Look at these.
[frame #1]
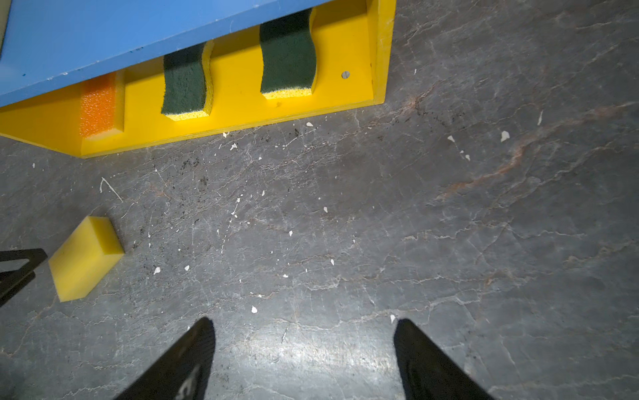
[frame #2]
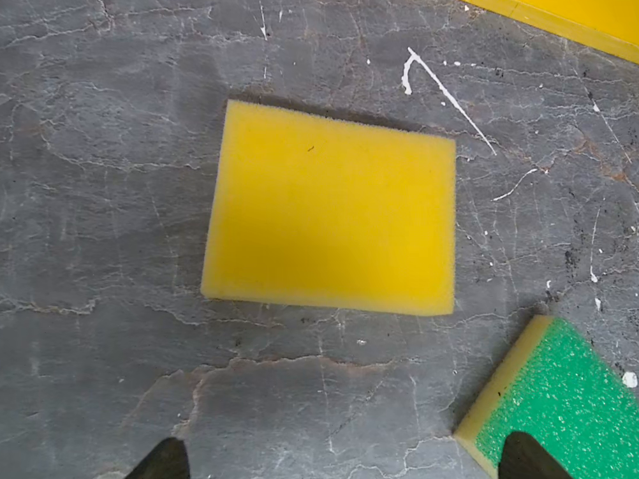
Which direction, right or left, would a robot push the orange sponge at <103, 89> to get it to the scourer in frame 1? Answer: right
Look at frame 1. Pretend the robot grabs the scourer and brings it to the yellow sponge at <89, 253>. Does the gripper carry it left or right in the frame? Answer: left
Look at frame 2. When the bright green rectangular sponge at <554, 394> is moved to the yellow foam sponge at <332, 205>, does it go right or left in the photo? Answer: left
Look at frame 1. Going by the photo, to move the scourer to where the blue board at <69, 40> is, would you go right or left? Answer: left
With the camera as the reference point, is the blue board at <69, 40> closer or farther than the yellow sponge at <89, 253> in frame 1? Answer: closer
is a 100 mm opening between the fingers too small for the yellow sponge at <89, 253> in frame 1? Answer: No.
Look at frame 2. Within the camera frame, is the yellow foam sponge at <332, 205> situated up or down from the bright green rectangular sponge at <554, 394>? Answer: up
